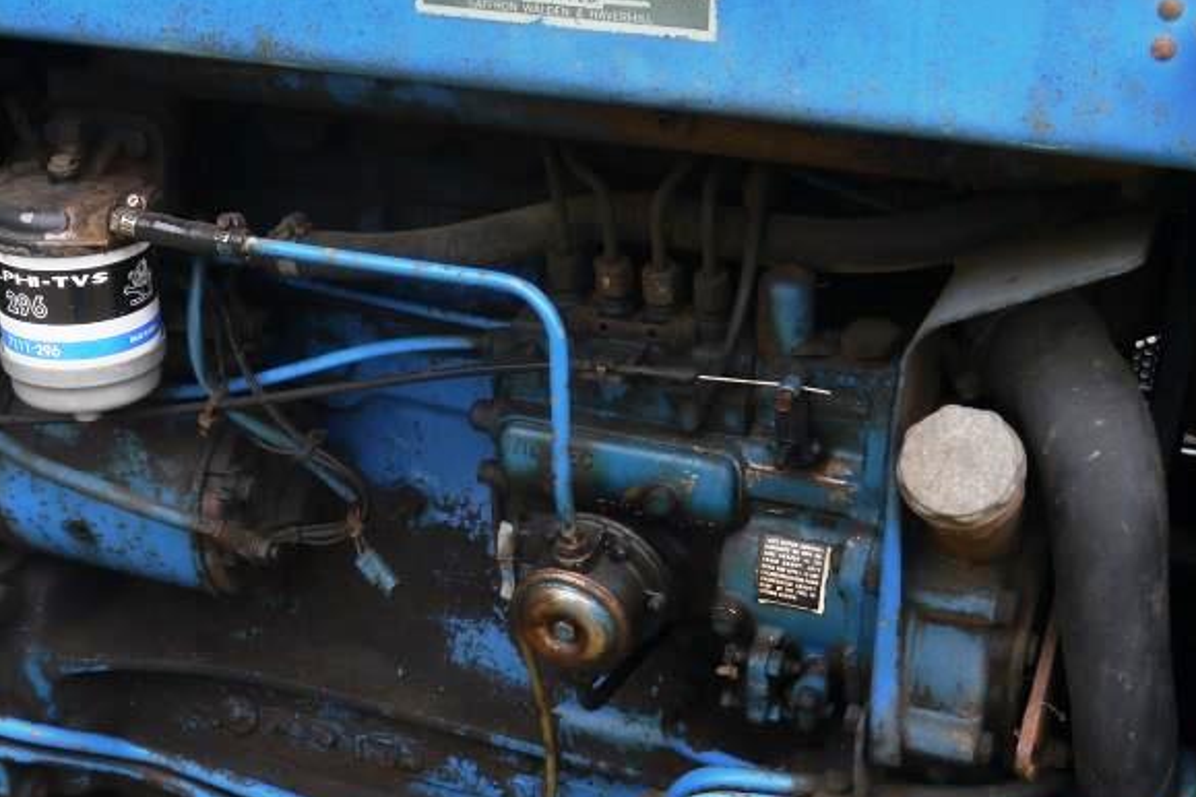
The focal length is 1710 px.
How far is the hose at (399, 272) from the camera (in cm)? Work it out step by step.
Edge pixels: (112, 216), (574, 527)
Real span ≈ 29.0 cm
Span in pixels = √((574 - 112)² + (527 - 216)²) = 557 px
Distance = focal length · real span / span in pixels = 1710 · 29.0 / 557 = 89.0 cm
